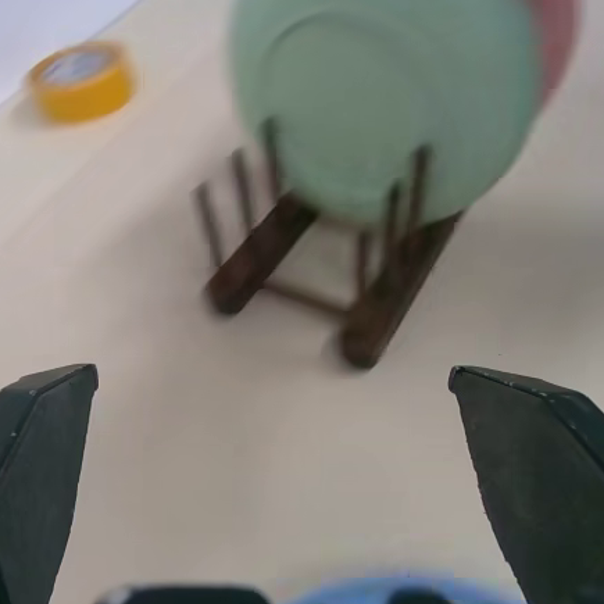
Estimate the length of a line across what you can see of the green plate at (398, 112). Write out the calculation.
Physical size ~ 15.4 cm
Opposite edges: (240, 112), (536, 112)
Size in pixels = 536 - 240 = 296 px
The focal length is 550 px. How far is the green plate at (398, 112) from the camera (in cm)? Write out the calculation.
Depth = focal length * physical size / size in pixels = 550 * 15.4 / 296 = 28.6 cm
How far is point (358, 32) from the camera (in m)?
0.254
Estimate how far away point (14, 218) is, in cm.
45.0
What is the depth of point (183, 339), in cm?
33.9
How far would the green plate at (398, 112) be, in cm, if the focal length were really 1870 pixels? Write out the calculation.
Depth = focal length * physical size / size in pixels = 1870 * 15.4 / 296 = 97.3 cm
